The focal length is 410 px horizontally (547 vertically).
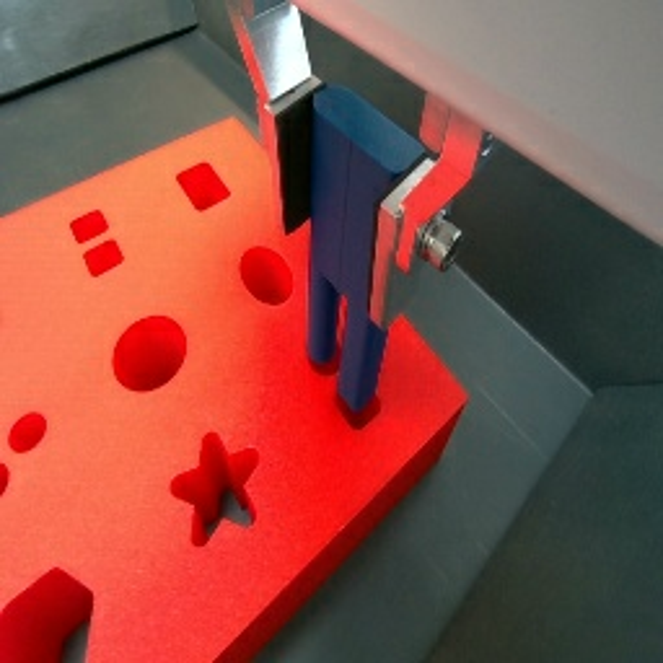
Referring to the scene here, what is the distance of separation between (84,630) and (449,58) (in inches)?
8.85

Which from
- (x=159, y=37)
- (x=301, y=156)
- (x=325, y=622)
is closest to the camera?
(x=301, y=156)

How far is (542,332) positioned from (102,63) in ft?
1.535

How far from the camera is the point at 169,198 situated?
256mm

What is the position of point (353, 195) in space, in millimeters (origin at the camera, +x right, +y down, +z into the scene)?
(9, -32, 128)

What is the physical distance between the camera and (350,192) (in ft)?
0.420

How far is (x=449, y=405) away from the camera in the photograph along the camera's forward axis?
19.6 centimetres

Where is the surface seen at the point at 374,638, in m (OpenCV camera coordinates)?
(0.024, 0.109, 0.191)

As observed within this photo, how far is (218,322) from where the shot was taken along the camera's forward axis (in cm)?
21.2

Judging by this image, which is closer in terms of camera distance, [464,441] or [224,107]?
[464,441]

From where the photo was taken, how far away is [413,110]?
30.4cm

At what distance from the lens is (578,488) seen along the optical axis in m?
0.207

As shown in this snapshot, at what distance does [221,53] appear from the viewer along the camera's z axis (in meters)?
0.450

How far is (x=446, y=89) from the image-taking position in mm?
70

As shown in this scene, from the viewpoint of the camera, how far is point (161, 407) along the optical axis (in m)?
0.187

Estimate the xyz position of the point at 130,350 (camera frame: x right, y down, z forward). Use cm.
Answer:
(-10.2, 0.8, 21.2)

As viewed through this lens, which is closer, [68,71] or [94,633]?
[94,633]

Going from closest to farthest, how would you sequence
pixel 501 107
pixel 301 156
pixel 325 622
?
pixel 501 107 → pixel 301 156 → pixel 325 622

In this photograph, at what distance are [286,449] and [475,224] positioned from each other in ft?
0.634

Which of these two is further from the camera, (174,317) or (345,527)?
(174,317)

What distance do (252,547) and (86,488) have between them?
73mm

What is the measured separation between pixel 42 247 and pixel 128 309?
67 millimetres

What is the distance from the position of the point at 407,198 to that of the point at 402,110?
0.230 m
